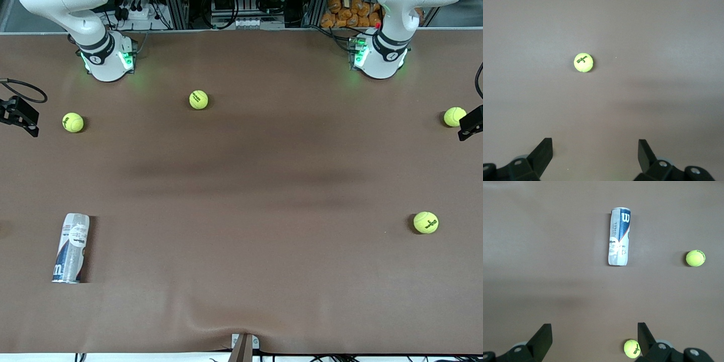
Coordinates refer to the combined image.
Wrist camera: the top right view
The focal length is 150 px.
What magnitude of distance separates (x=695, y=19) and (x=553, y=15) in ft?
1.731

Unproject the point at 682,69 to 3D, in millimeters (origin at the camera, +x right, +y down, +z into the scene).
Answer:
(307, -88, 567)

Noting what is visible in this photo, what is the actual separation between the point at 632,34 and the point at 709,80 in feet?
1.164

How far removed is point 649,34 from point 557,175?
72.0cm

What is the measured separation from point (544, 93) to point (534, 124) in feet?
0.475

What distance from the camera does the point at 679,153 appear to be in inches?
24.82

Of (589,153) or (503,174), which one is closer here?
(503,174)

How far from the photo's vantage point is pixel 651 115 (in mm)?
602

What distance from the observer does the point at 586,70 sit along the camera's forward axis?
0.526 metres

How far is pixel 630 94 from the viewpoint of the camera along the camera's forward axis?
0.588 metres

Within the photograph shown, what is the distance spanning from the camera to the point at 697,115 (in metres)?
0.599

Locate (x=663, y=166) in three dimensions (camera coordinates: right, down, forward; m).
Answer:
(0.041, 0.051, 0.101)

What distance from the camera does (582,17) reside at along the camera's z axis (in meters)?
0.539

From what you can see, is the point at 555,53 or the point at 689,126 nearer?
the point at 555,53

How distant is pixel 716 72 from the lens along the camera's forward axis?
0.567 meters

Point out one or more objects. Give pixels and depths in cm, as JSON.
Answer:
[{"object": "ball", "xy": [583, 62], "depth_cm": 50.8}]

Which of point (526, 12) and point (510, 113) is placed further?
point (510, 113)

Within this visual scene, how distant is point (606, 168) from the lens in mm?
650
